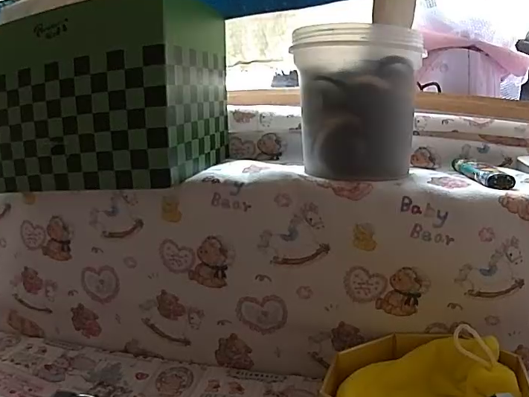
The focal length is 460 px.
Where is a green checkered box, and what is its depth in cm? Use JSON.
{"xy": [108, 91], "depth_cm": 26.6}
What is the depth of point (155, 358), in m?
0.358
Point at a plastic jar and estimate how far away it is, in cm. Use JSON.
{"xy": [356, 71], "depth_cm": 27.5}
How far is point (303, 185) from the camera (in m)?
0.292
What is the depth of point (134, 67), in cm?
25.8
